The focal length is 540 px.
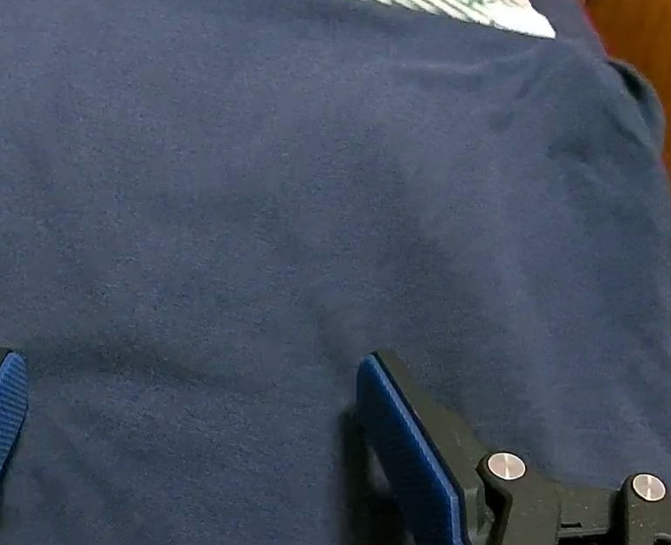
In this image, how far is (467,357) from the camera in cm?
12.7

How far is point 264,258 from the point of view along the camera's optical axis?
5.39 inches

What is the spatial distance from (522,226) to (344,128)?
61 mm

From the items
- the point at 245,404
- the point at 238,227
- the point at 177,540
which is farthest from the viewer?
the point at 238,227

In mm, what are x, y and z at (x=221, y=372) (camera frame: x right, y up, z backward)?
(-25, -22, -118)

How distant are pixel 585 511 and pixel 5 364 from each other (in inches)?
4.31

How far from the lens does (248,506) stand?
0.336ft

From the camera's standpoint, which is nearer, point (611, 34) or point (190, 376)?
point (190, 376)

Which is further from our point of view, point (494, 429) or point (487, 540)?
point (494, 429)

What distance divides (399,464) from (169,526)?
0.05 metres

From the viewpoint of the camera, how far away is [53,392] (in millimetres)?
106

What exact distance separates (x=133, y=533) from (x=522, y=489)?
0.233 ft

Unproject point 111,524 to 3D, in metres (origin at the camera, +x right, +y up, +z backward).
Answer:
(-0.041, -0.051, -0.093)

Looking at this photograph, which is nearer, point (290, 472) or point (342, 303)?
point (290, 472)

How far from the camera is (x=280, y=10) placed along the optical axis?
0.634 ft

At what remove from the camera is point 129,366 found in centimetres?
11.3

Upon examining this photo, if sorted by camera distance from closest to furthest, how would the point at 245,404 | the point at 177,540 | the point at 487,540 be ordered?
the point at 487,540
the point at 177,540
the point at 245,404

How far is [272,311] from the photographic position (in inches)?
5.08

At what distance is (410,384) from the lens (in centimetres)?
10.1

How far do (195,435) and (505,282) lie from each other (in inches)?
3.36

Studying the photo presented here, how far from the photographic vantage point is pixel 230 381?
11.7 cm

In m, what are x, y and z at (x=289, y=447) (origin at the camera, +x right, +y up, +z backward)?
(-0.008, -0.037, -0.112)

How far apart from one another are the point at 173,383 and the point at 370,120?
99mm
